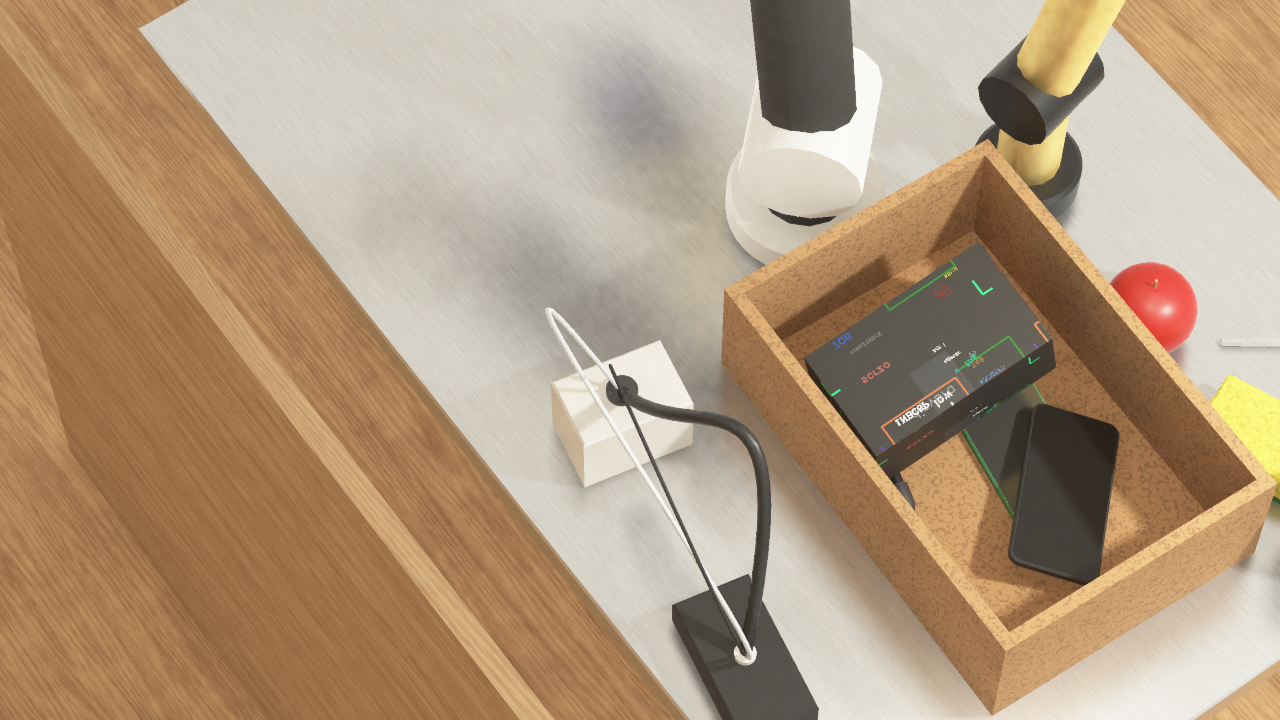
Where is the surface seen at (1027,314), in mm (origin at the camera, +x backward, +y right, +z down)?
(-2856, 307, -36)

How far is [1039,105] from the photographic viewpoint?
2888mm

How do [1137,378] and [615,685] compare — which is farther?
[615,685]

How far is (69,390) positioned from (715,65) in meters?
0.75

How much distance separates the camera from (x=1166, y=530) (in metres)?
2.90

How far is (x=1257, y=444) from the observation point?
9.511 ft

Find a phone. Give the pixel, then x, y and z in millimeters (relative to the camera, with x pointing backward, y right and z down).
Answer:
(1064, 494), at (-2884, 340, 108)

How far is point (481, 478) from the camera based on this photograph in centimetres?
362.6

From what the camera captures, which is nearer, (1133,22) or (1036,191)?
(1036,191)

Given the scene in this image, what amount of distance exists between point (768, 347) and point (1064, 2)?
1.168 ft

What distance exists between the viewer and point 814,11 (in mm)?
2741

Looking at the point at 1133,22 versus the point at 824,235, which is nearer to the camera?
the point at 824,235

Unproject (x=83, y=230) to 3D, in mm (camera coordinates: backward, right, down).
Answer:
(-2958, -457, -106)

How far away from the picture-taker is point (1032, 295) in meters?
2.99

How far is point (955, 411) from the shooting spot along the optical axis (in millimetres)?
2853

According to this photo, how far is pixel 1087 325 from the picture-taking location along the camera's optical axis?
292.4 cm

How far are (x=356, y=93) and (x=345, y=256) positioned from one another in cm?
16.5

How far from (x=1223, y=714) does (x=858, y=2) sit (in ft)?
2.73
